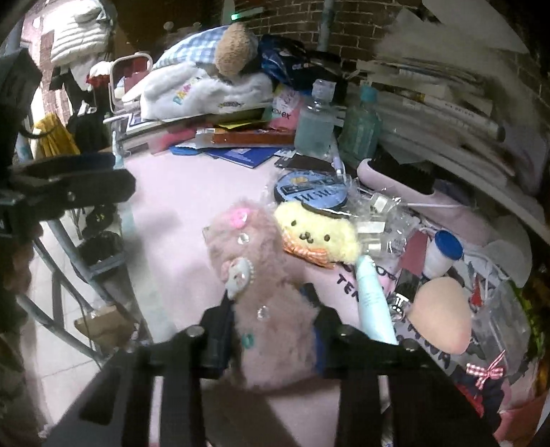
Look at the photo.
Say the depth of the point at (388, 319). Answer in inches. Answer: 4.3 inches.
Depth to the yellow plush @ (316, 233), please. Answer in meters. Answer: 0.145 meters.
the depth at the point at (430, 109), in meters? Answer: 0.215 meters.
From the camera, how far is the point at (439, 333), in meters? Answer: 0.104 meters.
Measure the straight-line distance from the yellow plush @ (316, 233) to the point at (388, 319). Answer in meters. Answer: 0.074 meters.
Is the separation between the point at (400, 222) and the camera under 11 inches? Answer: Yes.
